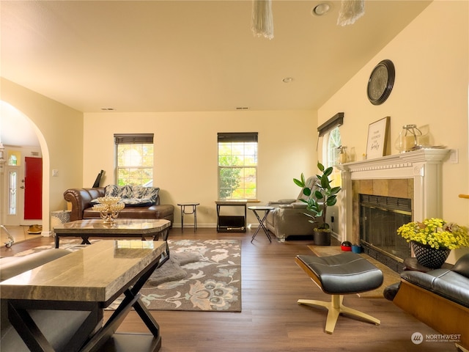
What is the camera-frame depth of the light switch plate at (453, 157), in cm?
190.6
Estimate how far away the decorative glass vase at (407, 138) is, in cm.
226.8
